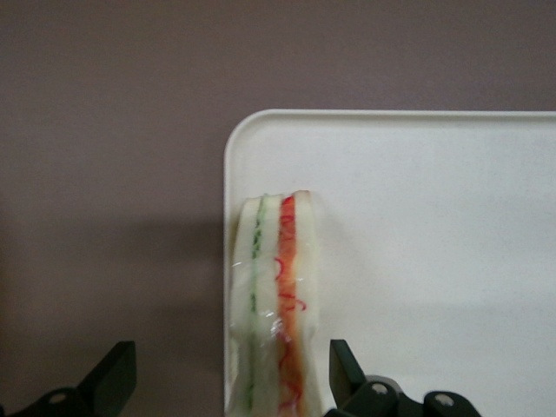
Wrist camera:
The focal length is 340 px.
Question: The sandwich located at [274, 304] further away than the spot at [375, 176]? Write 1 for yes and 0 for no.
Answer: 0

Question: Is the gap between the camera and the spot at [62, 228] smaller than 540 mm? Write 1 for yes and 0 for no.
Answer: 1

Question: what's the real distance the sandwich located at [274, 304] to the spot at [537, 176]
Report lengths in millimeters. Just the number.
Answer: 204

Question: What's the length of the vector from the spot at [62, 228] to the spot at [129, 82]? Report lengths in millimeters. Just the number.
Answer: 125

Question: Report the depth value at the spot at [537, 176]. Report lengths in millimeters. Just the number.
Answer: 234

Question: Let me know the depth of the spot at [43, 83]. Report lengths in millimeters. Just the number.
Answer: 253

